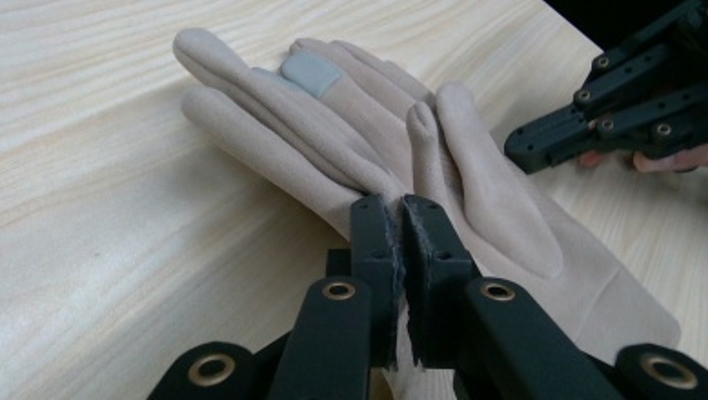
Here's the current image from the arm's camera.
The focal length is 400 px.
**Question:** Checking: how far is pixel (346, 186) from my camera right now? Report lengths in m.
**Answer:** ~0.125 meters.

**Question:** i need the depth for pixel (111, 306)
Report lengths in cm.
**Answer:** ~12.7 centimeters.

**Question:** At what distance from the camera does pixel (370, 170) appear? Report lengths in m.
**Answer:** ~0.122 meters.

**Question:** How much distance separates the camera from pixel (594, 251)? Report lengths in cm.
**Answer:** ~20.1 centimeters.

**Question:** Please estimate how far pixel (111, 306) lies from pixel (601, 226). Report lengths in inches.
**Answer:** ~9.9 inches.

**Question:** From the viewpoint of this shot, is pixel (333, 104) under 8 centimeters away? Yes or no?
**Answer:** No.

